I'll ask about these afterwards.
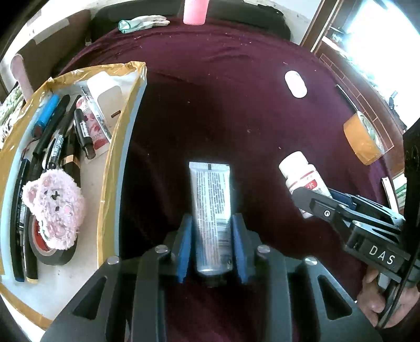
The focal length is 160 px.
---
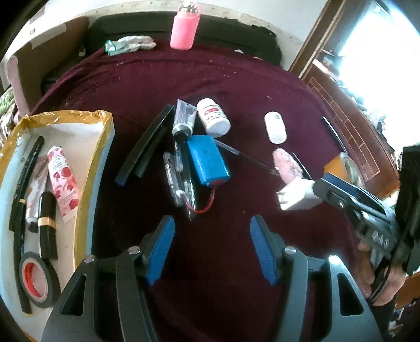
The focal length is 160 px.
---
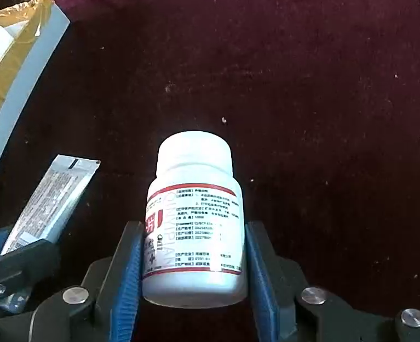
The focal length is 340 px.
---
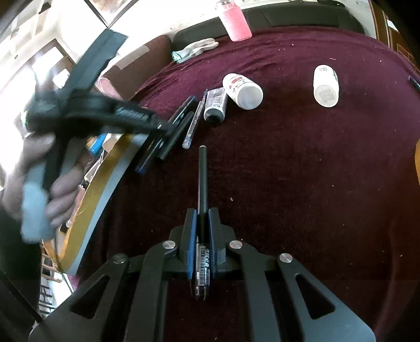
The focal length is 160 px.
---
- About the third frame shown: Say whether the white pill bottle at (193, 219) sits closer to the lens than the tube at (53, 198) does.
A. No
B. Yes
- B
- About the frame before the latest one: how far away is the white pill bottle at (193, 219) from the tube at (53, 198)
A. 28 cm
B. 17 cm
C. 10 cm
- C
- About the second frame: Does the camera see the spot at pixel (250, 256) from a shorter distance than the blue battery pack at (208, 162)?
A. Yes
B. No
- A
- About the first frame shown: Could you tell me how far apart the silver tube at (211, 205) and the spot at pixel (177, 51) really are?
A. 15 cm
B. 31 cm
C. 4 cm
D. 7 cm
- B
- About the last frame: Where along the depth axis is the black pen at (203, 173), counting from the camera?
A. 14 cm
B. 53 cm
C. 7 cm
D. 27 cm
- A
